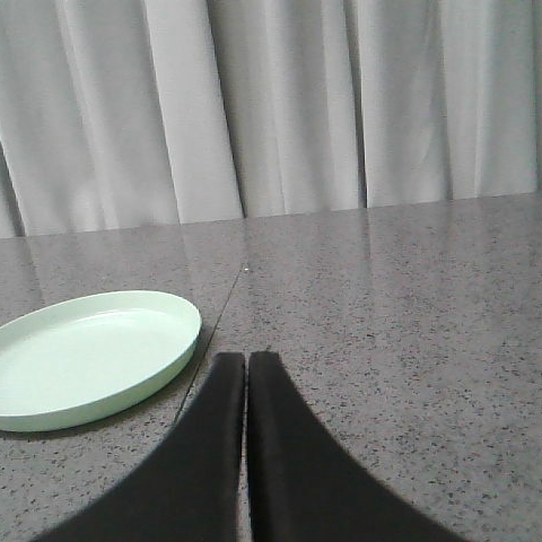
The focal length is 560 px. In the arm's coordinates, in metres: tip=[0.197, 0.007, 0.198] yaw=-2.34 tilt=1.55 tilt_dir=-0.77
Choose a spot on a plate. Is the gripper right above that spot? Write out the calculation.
Plate: pixel (76, 359)
Where the gripper would land: (247, 390)
Error right in the picture ~ -0.150 m
Error up in the picture ~ 0.277 m
Picture right, in the arm's axes = (cos(yaw), sin(yaw)) = (cos(-2.34), sin(-2.34)) = (-0.696, -0.718)
Picture up, in the arm's axes = (-sin(yaw), cos(yaw)) = (0.718, -0.696)
Move = error right * picture right + error up * picture up = -0.150 * (-0.696, -0.718) + 0.277 * (0.718, -0.696) = (0.303, -0.085) m
New position = tip + move = (0.197, 0.007) + (0.303, -0.085) = (0.500, -0.078) m
Length of the move = sqrt(0.303**2 + (-0.085)**2) = 0.315 m
Lined up (within 0.02 m)? 0.315 >= 0.02, so no
